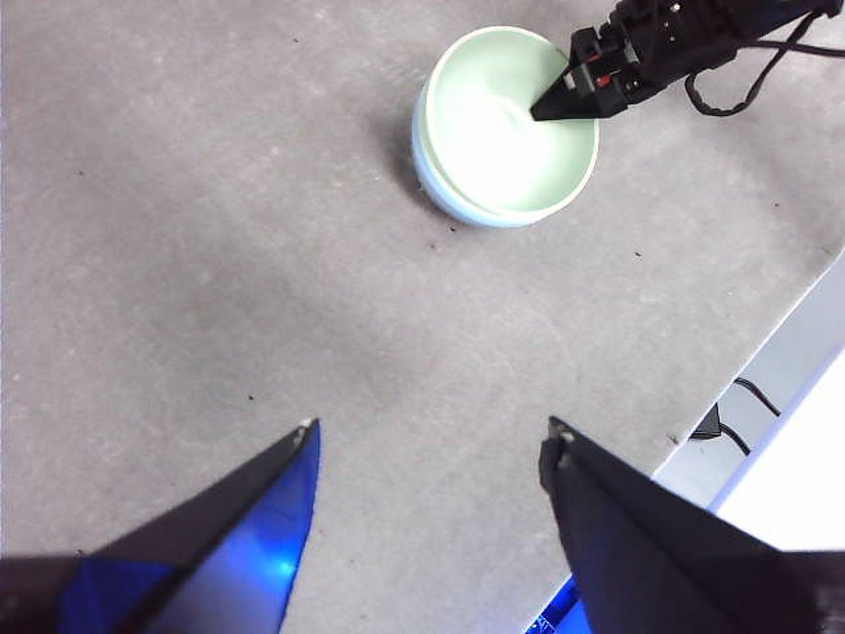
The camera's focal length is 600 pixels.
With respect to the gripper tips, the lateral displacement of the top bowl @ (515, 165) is 6.9 cm right.
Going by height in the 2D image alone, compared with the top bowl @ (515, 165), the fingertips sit lower.
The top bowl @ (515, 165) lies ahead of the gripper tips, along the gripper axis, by 39.2 cm.
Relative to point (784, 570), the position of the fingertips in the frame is higher.
